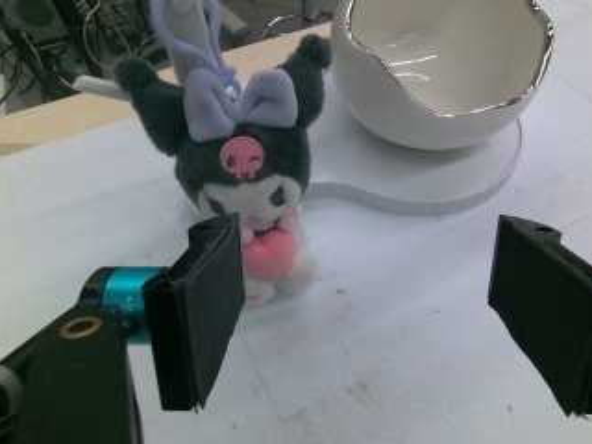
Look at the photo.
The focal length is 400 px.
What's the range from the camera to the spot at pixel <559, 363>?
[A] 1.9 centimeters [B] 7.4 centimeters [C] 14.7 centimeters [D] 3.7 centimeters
B
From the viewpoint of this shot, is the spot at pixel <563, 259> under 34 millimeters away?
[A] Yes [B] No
B
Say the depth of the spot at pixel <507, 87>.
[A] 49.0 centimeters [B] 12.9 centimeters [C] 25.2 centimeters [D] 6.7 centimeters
C
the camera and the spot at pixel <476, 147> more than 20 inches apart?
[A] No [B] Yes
A
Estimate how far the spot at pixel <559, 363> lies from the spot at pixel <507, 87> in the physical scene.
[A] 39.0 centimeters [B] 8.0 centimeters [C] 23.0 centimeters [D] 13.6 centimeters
C
